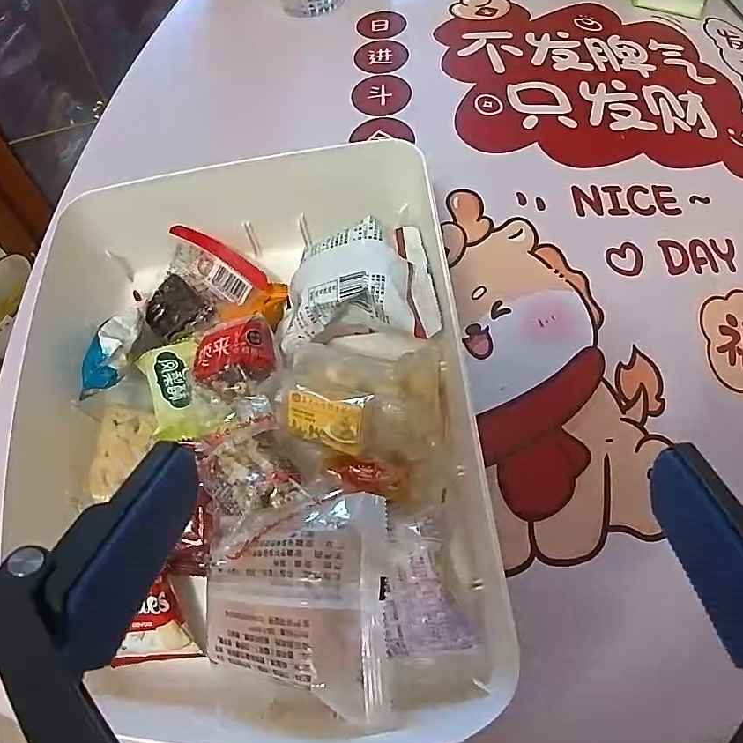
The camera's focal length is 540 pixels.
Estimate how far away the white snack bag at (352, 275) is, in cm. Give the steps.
Real size ~ 5.9 cm
Endpoints: (347, 228), (360, 332)
Apparent size = sqrt((360 - 347)**2 + (332 - 228)**2) = 105 px
Depth = focal length * real size / apparent size = 540 * 5.9 / 105 = 30.3 cm
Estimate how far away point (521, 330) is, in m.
0.336
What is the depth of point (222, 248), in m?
0.342
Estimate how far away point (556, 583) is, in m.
0.254
